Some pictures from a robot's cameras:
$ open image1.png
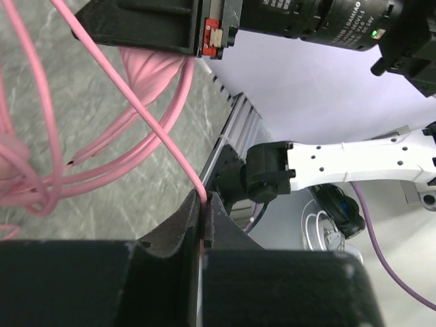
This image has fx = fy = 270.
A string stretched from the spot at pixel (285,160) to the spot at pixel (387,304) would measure 1492 mm.
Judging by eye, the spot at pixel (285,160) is 408 mm from the camera.
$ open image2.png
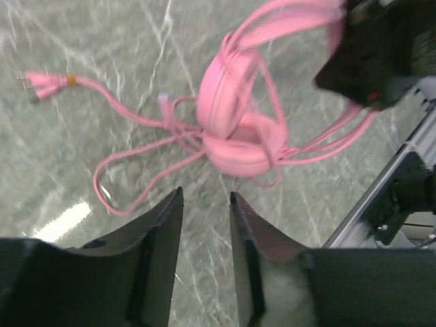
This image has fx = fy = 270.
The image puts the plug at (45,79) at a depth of 339 mm.
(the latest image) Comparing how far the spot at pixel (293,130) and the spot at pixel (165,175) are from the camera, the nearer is the spot at pixel (165,175).
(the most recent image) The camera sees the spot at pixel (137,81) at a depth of 379 mm.
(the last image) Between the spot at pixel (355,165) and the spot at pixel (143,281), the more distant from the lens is the spot at pixel (355,165).
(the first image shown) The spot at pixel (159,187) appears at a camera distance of 404 mm.
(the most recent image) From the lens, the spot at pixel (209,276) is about 361 mm away.
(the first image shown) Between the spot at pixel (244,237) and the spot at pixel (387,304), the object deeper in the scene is the spot at pixel (387,304).
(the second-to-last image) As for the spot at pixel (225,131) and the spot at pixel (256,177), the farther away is the spot at pixel (225,131).
